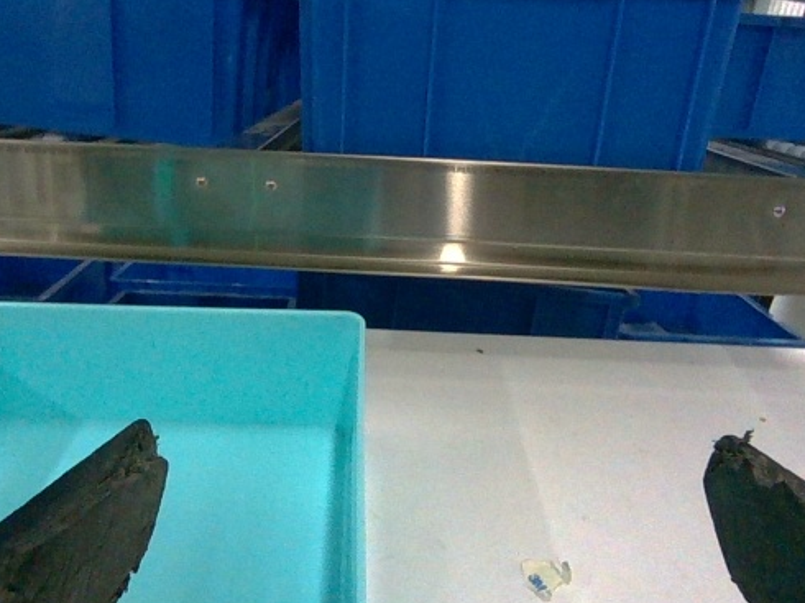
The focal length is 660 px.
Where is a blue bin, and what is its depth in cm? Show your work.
Pixel: (457, 53)
Edges: (303, 45), (724, 67)
Span in the image = √((724 − 303)² + (67 − 45)²) = 422 px
Physical span ≈ 31.6 cm
Distance = focal length × physical span / span in the image = 660 × 31.6 / 422 = 49.4 cm
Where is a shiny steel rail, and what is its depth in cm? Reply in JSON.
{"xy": [761, 234], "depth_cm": 54.6}
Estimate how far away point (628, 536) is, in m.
0.424
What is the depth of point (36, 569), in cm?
7.1
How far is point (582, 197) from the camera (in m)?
0.526
